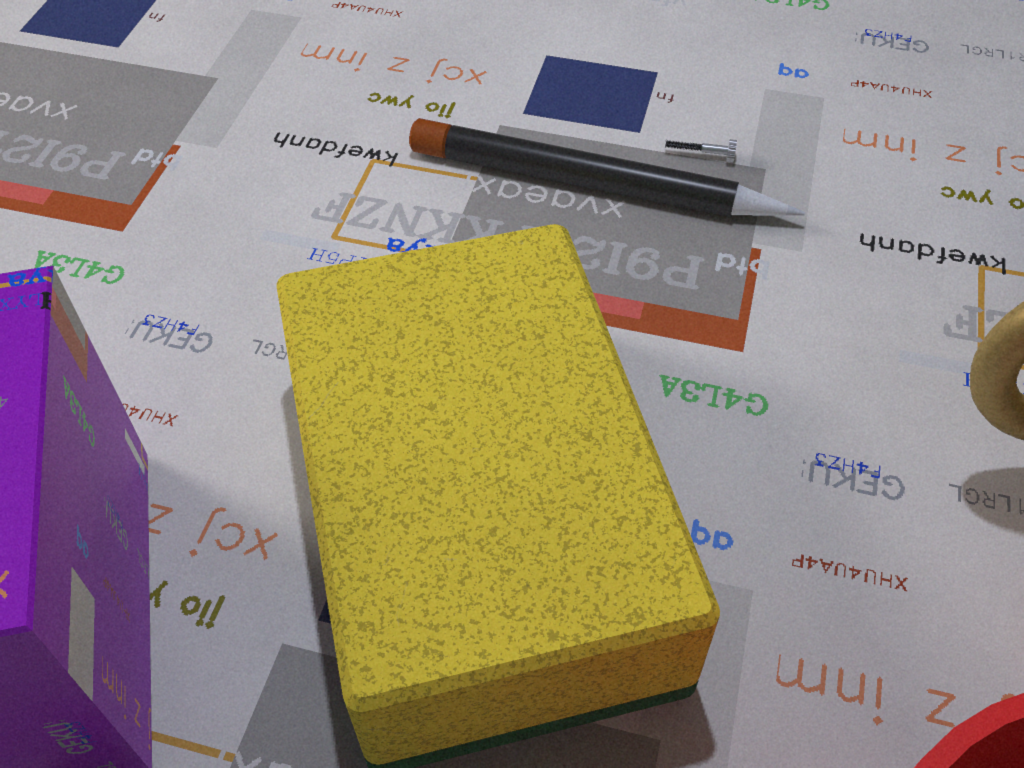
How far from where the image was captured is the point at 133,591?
241 mm

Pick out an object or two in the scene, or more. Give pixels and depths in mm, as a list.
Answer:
- pen (592,170): 331 mm
- bolt (706,148): 344 mm

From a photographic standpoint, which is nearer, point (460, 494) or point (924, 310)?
point (460, 494)

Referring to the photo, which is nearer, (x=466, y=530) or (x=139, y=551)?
(x=466, y=530)

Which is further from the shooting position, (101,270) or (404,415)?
(101,270)

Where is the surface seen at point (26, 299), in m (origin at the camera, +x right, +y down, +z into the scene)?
(-0.097, -0.017, 0.217)

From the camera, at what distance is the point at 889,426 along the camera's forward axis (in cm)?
28.4

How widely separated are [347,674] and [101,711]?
4.7 centimetres

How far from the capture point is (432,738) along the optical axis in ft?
0.72

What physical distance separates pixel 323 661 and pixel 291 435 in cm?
6.4

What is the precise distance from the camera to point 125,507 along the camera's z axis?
0.25 meters

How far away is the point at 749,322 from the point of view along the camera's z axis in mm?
306

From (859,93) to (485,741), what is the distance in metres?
0.25

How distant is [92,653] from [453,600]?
0.224ft

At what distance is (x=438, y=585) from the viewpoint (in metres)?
0.21

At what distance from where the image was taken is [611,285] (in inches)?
12.39

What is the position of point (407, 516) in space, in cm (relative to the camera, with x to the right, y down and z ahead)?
(-2.2, 2.7, 22.3)

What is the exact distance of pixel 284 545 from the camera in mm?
264
